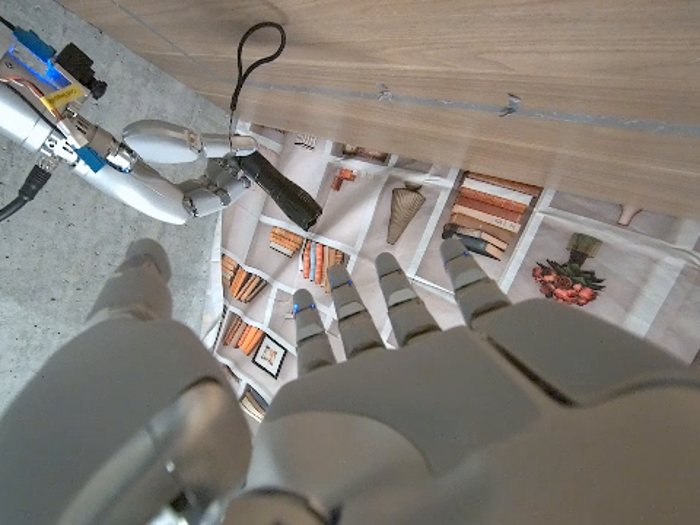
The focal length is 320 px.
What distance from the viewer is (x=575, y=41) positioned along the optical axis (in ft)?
0.942

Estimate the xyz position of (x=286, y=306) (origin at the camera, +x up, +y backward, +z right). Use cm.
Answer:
(-11.8, -91.5, -18.7)

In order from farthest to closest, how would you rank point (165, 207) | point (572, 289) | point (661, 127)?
1. point (572, 289)
2. point (661, 127)
3. point (165, 207)

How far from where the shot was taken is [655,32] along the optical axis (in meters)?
0.258

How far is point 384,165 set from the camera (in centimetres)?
80.6

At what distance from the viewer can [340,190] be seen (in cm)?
86.4

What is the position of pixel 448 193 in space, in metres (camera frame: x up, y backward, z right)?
(0.134, -0.724, 0.202)

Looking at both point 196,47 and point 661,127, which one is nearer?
point 661,127

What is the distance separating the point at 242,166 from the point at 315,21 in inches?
6.74

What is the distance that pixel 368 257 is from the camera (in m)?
0.803

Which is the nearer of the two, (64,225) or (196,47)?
(196,47)

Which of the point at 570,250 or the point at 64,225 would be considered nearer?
the point at 570,250

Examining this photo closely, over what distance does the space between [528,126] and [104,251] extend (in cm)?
94.5

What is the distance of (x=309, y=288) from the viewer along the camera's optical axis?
0.878 m

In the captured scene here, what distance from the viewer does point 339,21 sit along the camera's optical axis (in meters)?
0.357

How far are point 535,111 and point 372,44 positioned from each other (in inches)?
7.83

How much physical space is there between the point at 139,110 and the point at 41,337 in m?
0.582

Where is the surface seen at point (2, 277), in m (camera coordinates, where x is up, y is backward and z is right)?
(-0.030, -0.619, -0.763)

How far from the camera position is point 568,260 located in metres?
0.613

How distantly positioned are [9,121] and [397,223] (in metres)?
0.662

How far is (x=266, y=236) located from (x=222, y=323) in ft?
1.034

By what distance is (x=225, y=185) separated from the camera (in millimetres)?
375

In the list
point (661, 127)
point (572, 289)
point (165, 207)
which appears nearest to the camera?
point (165, 207)
